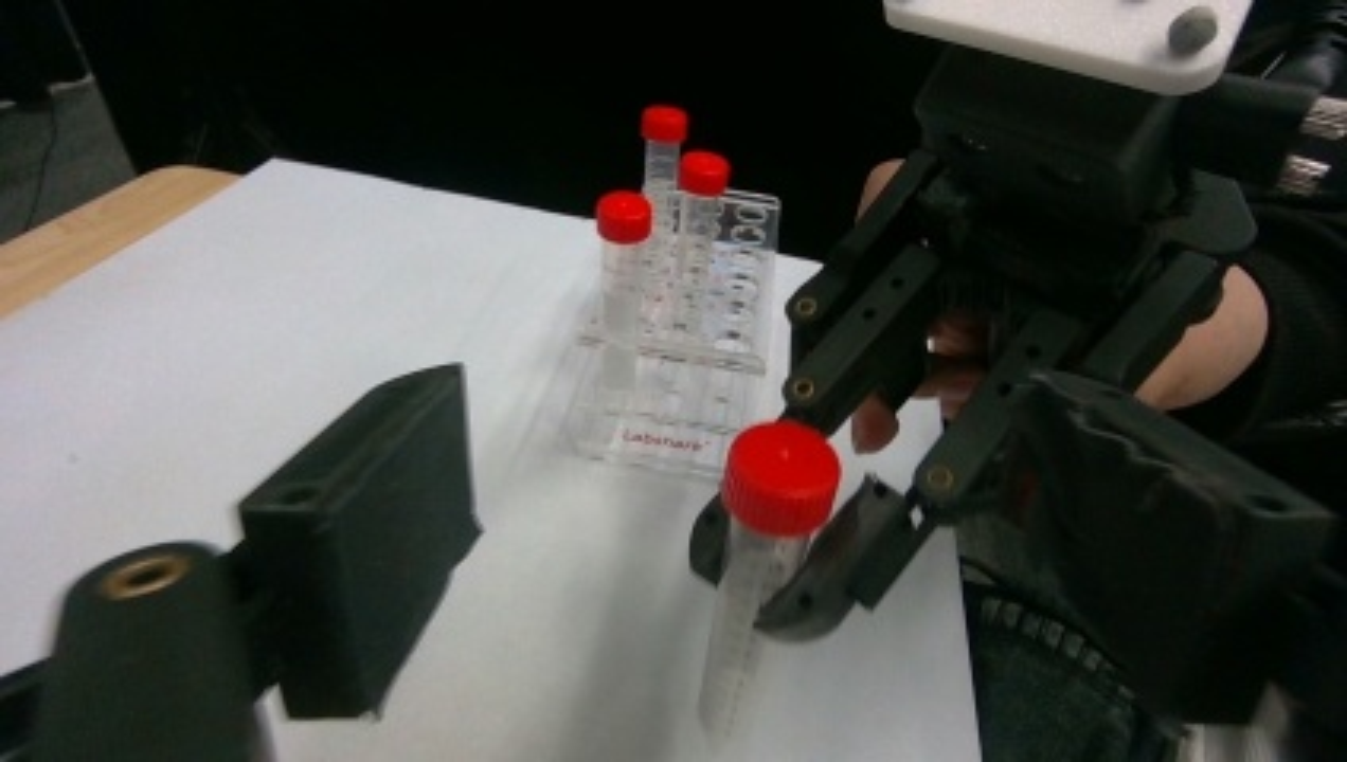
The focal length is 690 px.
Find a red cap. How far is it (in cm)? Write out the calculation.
Pixel: (783, 468)
Endpoints: (768, 531), (795, 423)
Size in the image = √((795 − 768)² + (531 − 423)²) = 111 px
Physical size ≈ 2.2 cm
Distance = focal length × physical size ÷ size in the image = 690 × 2.2 ÷ 111 = 13.7 cm
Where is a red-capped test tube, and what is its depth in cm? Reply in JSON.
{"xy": [624, 207], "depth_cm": 26.0}
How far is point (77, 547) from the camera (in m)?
0.27
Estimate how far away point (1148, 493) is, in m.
0.07
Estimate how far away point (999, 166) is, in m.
0.15
